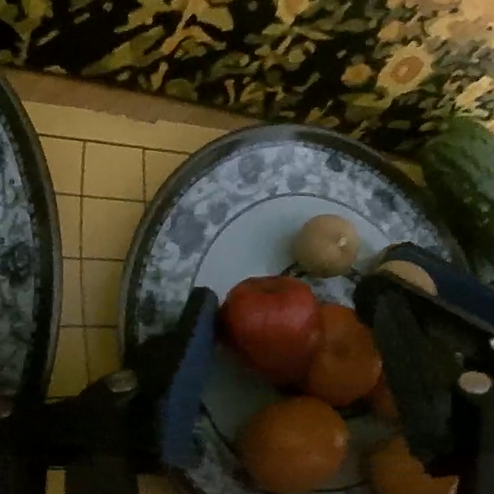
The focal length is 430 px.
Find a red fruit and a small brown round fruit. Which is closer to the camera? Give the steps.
Red fruit: at (270, 317), depth ≈ 11.8 cm
Small brown round fruit: at (324, 248), depth ≈ 15.7 cm
Comparison: 11.8 < 15.7
Closer to the camera: red fruit
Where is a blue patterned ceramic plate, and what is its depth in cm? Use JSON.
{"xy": [224, 219], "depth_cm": 15.7}
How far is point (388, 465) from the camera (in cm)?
12.7
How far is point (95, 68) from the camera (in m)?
0.151
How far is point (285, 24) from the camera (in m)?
0.156
